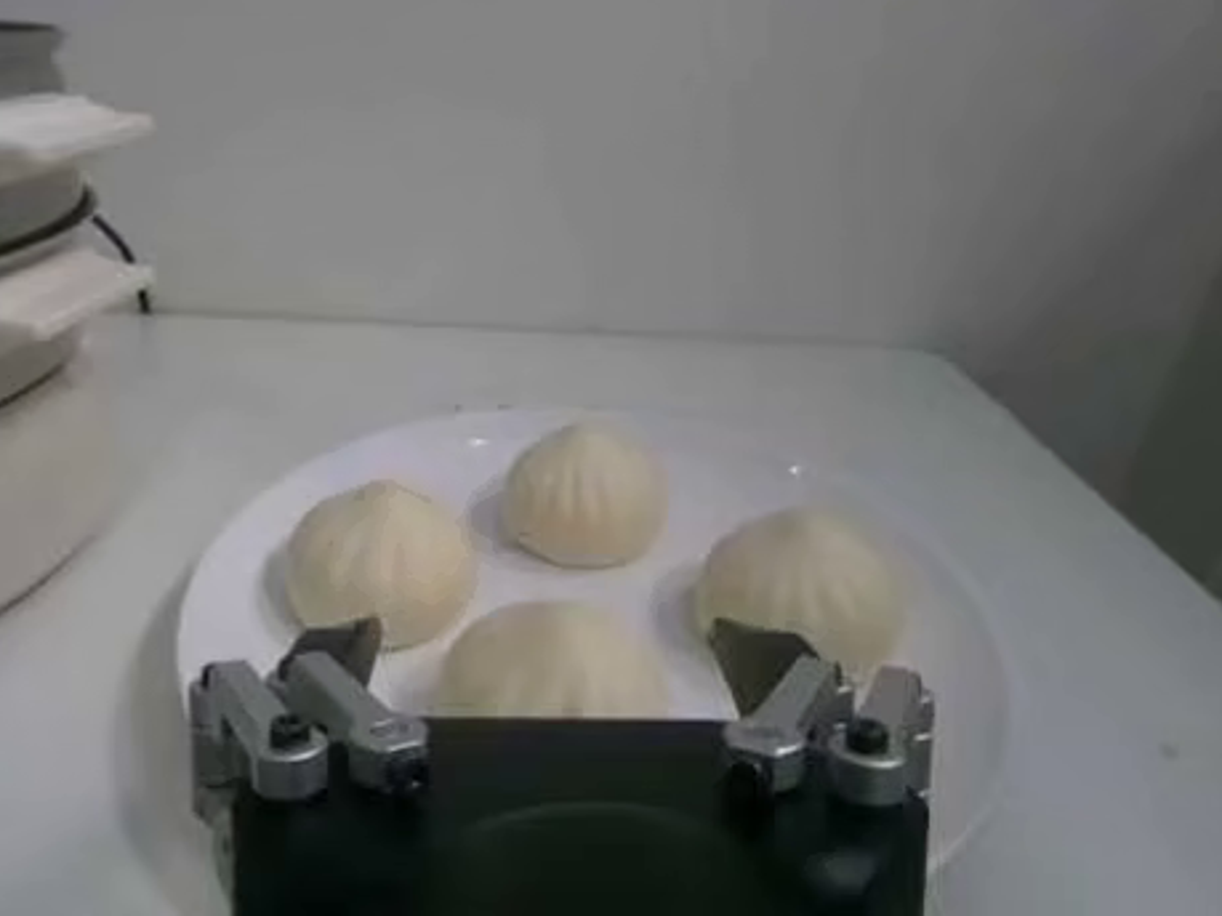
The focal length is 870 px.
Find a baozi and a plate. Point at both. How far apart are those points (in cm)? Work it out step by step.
Baozi: at (584, 493), depth ≈ 38.4 cm
Plate: at (240, 555), depth ≈ 36.0 cm
Gap in the image plane ≈ 14.6 cm
Depth gap = 38.4 - 36.0 = 2.4 cm
Total distance = √(gap in the image plane² + depth gap²) = √(14.6² + 2.4²) = 14.8 cm
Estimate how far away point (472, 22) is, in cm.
58.7
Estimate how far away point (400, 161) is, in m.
0.63
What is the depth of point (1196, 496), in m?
0.72
